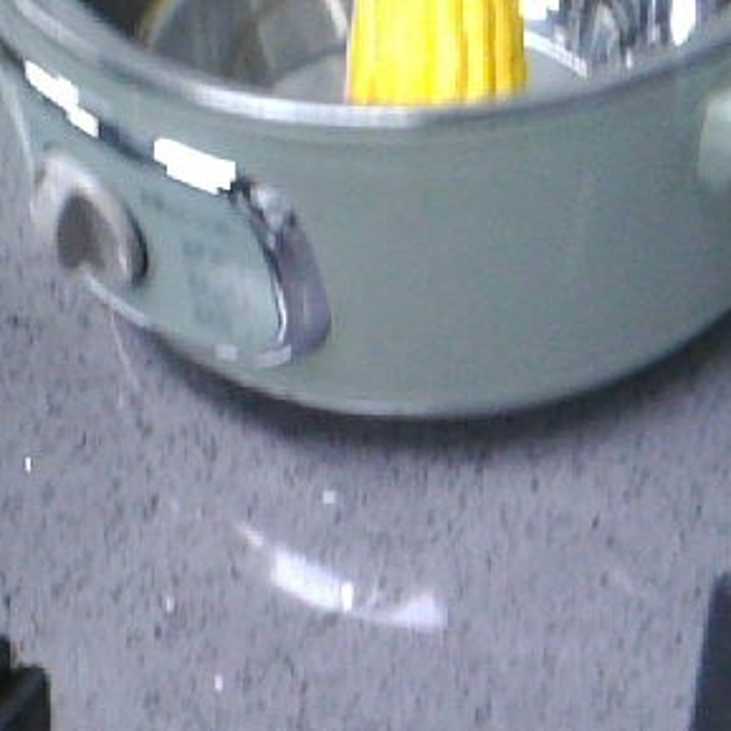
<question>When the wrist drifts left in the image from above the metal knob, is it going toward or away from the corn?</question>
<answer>away from</answer>
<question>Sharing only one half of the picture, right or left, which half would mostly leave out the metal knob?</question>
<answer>right</answer>
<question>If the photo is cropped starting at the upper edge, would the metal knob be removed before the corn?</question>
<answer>no</answer>
